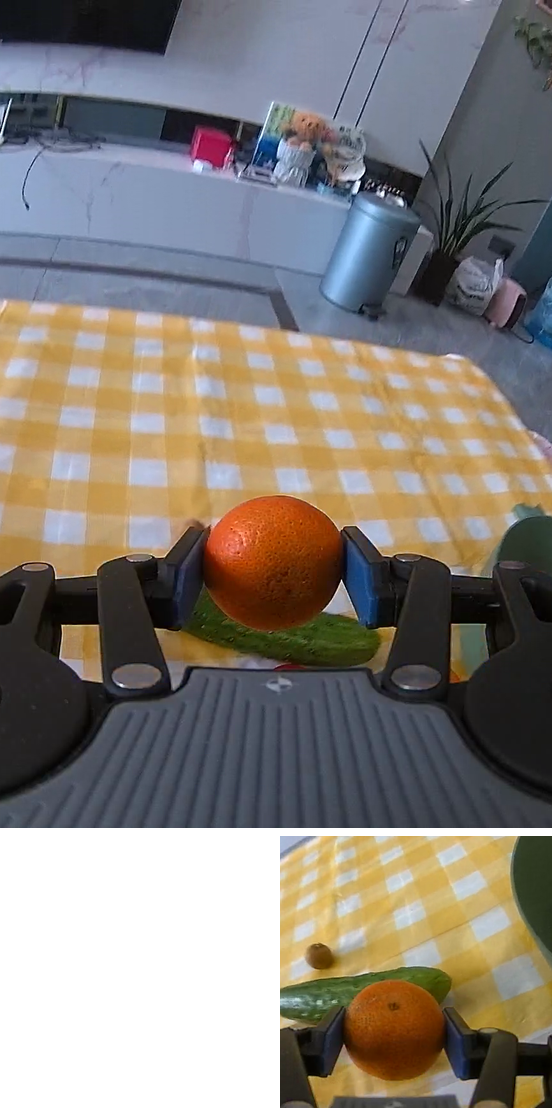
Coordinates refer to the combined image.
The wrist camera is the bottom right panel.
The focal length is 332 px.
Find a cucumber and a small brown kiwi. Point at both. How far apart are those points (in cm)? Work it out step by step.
Cucumber: at (320, 999), depth ~ 24.3 cm
Small brown kiwi: at (320, 955), depth ~ 30.7 cm
Offset in the image plane ~ 3.2 cm
Depth offset = 30.7 - 24.3 = 6.4 cm
Straight-line distance = sqrt(offset in the image plane**2 + depth offset**2) = sqrt(3.2**2 + 6.4**2) = 7.2 cm
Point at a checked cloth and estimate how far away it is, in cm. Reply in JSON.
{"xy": [399, 886], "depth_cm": 34.3}
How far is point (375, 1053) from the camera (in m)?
0.116
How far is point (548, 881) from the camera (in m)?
0.196
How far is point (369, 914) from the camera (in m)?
0.336
